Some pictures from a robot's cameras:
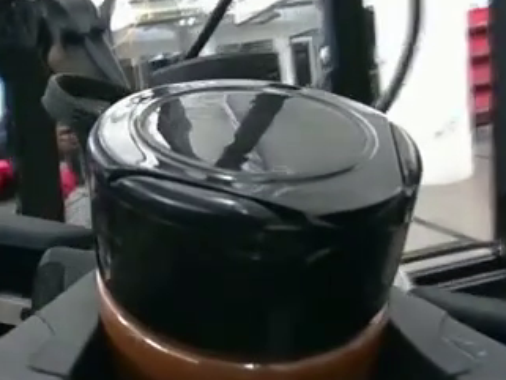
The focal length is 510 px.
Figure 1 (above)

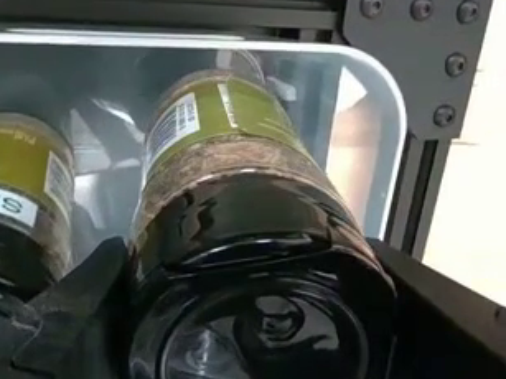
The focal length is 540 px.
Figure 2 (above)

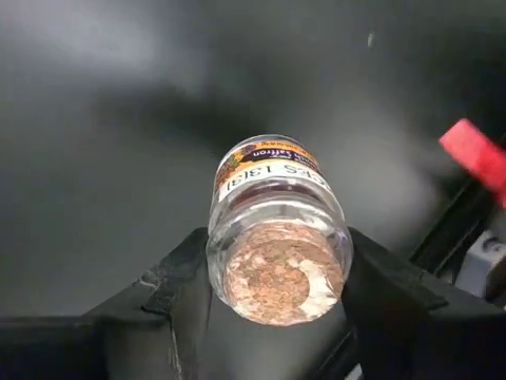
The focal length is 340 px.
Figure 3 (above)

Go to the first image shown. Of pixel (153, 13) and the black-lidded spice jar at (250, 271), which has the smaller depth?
The black-lidded spice jar at (250, 271).
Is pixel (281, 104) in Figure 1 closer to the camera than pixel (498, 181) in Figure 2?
Yes.
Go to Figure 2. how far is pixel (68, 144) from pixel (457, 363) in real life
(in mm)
135 mm.
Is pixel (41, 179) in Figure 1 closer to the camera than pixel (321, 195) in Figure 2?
No.
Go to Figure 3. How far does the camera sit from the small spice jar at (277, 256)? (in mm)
81 mm.
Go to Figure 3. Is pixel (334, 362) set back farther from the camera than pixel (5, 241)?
Yes.
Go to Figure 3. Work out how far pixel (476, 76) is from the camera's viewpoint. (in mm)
155 mm.
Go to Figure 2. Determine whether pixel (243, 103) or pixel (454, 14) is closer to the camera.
Pixel (243, 103).
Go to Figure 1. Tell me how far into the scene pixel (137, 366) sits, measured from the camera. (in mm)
73 mm.
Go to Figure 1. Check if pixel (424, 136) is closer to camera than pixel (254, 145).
No.
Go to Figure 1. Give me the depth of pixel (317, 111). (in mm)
89 mm.
